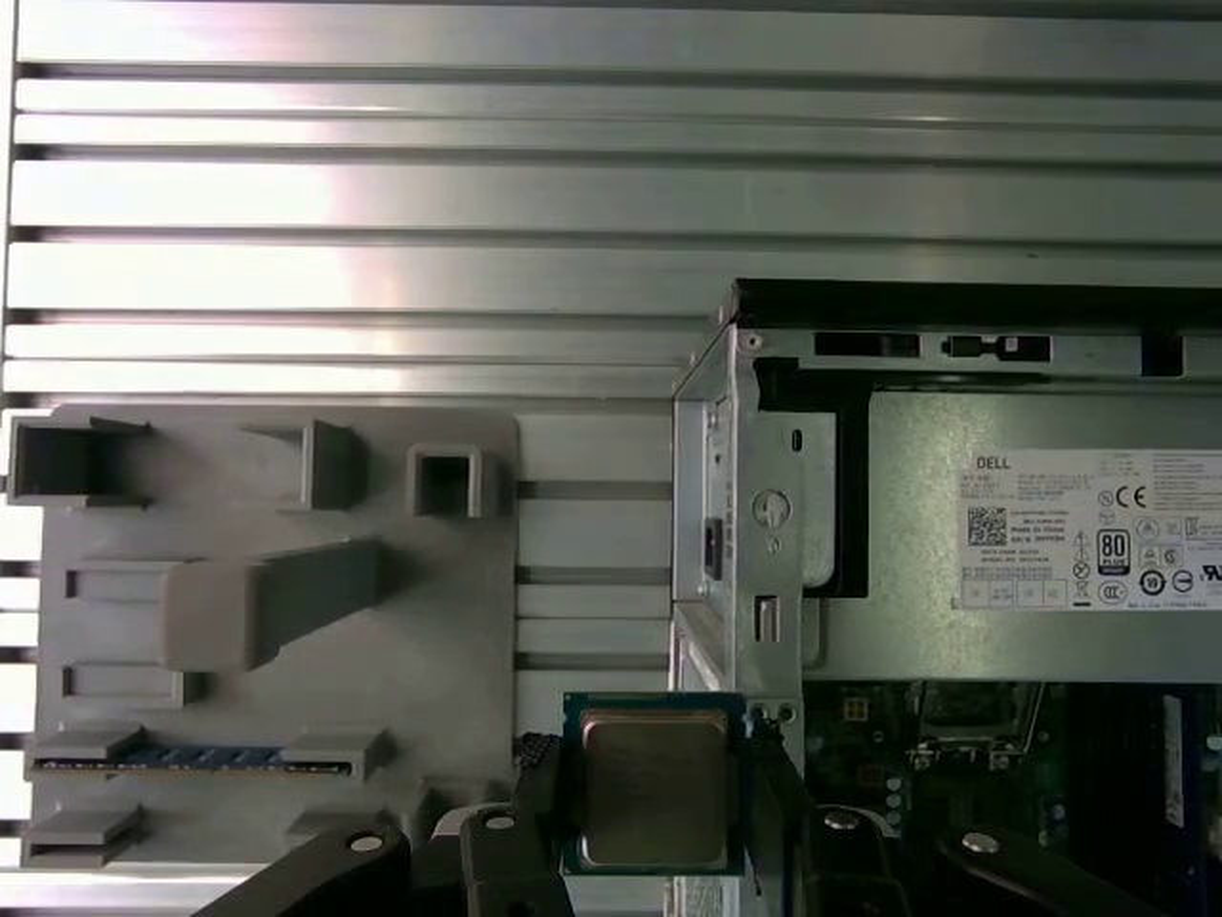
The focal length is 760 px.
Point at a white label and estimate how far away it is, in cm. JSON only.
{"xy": [1041, 537], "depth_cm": 19.8}
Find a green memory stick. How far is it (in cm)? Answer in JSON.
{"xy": [193, 759], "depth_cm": 32.5}
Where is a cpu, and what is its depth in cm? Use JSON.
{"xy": [653, 784], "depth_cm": 14.8}
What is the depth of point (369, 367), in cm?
35.7
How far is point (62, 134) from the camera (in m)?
0.361
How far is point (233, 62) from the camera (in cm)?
36.2
